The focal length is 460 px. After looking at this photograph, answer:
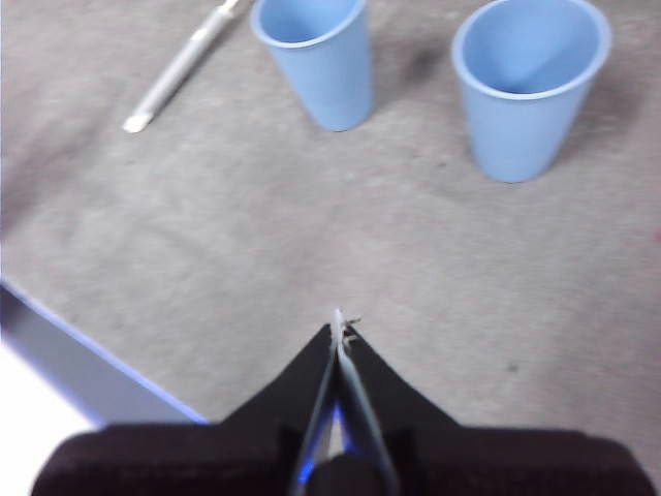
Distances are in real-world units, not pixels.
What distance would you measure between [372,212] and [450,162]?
0.244 feet

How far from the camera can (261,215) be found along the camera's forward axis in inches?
15.61

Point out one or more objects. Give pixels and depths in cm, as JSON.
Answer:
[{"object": "brush handle", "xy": [181, 67], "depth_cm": 48.7}]

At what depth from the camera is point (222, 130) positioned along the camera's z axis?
0.450m

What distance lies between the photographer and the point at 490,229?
0.341m

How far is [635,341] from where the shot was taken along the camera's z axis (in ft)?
0.944

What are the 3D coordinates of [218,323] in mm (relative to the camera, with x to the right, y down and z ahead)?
(-94, 61, 363)

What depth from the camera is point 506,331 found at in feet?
1.013

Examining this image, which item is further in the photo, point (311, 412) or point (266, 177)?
point (266, 177)

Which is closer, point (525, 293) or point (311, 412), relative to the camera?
point (311, 412)

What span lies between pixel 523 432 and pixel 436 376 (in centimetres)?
26.0

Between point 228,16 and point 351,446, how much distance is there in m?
0.525

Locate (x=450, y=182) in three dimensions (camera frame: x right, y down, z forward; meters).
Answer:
(0.088, -0.050, 0.365)

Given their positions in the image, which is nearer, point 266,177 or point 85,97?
point 266,177

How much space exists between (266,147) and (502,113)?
8.86 inches

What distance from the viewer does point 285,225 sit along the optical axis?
15.23 inches

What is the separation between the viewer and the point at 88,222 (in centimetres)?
44.1

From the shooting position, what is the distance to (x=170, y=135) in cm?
46.4
